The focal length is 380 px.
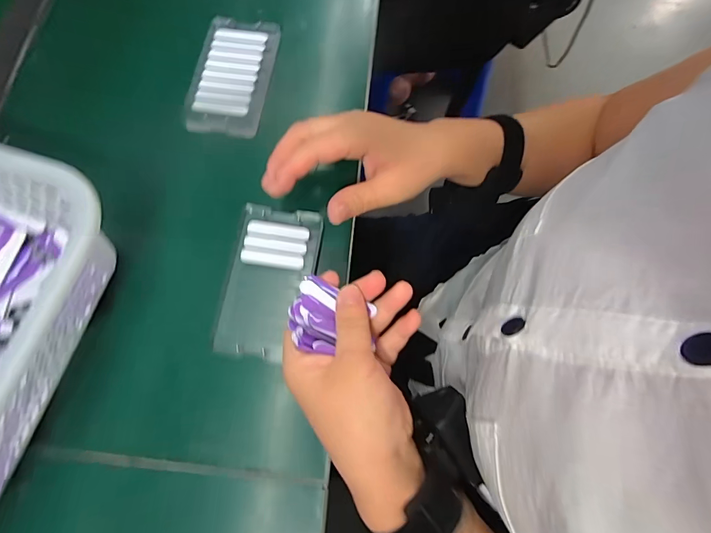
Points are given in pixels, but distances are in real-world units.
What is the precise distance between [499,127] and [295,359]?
9.62 inches

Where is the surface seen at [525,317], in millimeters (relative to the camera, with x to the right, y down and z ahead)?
(100, 30, 223)

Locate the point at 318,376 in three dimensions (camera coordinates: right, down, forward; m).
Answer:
(-0.022, 0.066, 0.226)

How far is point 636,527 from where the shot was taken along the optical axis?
0.472ft

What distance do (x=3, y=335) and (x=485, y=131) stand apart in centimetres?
41.1

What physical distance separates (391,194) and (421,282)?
21.0 centimetres

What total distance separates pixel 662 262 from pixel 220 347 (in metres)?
0.270

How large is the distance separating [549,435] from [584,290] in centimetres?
7.6

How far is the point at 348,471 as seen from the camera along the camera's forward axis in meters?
0.217

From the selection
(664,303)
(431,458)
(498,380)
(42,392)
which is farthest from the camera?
(42,392)

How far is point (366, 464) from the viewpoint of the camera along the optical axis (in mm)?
213

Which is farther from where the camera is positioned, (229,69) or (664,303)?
(229,69)

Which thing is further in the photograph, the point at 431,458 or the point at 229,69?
the point at 229,69

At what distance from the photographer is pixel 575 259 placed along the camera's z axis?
0.691 feet

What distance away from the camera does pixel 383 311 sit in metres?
0.260

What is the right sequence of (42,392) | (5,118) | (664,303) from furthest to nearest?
1. (5,118)
2. (42,392)
3. (664,303)

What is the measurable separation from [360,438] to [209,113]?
29.6 centimetres

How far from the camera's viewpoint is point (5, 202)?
0.310 m

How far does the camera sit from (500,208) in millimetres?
459

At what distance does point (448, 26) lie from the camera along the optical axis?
0.656 meters

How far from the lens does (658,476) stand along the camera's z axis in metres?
0.145

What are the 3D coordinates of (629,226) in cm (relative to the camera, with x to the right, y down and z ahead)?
(14.0, -2.0, 19.3)

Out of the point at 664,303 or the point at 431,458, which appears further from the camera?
the point at 431,458
